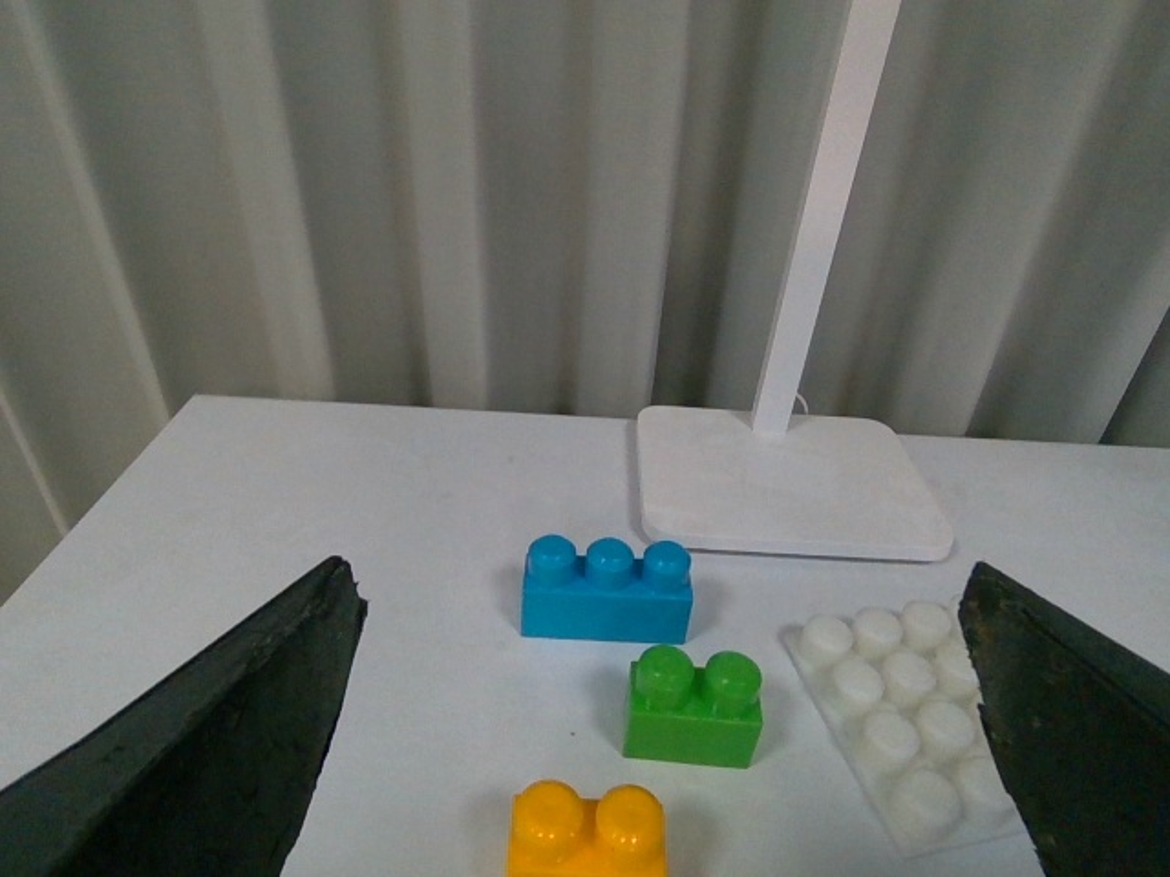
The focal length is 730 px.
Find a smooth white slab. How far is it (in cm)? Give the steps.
Location: (830, 488)
Opposite edges: (640, 475), (930, 493)
Size in the image = √((930 - 640)² + (493 - 475)²) = 291 px
Actual size ≈ 22.3 cm
Distance = focal length × actual size / size in the image = 730 × 22.3 / 291 = 55.9 cm
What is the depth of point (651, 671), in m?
0.345
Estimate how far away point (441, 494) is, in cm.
55.0
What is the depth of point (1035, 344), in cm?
67.1
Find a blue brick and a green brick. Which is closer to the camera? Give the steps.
Blue brick: pixel (607, 594), depth ≈ 40.6 cm
Green brick: pixel (691, 717), depth ≈ 34.7 cm
Comparison: 34.7 < 40.6
Answer: green brick
